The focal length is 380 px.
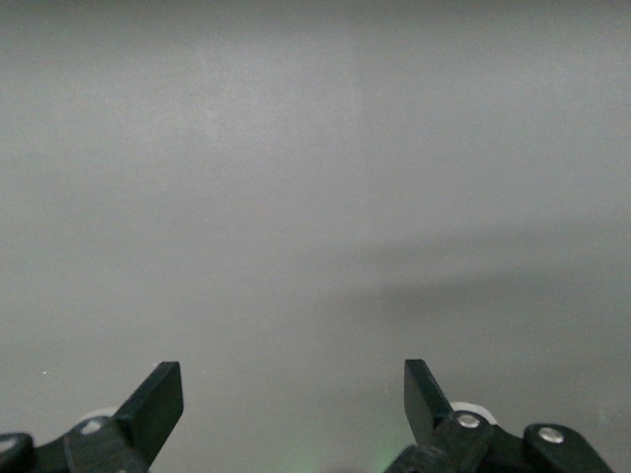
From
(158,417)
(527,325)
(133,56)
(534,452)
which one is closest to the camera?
(534,452)

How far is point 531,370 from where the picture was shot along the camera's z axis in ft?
2.052

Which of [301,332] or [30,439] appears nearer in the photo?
[30,439]

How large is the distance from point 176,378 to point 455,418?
101mm

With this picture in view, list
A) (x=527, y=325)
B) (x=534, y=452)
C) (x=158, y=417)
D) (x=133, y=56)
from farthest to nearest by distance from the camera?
(x=527, y=325) > (x=133, y=56) > (x=158, y=417) > (x=534, y=452)

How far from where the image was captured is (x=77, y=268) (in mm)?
593

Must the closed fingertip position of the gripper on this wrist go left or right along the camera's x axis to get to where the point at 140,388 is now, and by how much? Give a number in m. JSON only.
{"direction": "left", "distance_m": 0.050}

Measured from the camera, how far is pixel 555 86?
1.757 feet

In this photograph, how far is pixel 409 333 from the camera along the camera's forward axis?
61.4cm

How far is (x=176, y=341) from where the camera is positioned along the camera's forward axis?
2.030 ft

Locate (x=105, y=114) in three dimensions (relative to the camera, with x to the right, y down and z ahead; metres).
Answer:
(-0.308, -0.182, 0.547)

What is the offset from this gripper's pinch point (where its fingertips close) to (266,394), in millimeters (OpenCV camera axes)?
(-77, 196, 474)

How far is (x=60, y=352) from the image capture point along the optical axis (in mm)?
623

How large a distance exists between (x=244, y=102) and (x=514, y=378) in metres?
0.612

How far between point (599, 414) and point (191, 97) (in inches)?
32.67

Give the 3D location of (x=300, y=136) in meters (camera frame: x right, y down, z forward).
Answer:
(-0.027, -0.151, 0.552)

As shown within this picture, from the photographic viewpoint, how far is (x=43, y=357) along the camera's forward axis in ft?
2.049

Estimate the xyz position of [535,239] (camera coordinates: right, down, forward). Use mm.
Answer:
(333, -1, 581)

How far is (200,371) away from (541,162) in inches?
24.54

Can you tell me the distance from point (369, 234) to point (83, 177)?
1.429 feet

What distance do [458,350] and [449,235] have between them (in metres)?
0.193

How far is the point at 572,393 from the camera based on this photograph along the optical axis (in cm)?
63.4

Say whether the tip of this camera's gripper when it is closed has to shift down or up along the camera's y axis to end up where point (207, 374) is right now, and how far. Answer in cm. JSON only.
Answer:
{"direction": "down", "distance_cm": 16.0}

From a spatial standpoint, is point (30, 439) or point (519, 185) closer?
point (30, 439)

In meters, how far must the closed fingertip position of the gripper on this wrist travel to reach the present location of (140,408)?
0.066

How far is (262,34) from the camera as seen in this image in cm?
52.4

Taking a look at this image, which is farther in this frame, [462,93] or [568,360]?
[568,360]
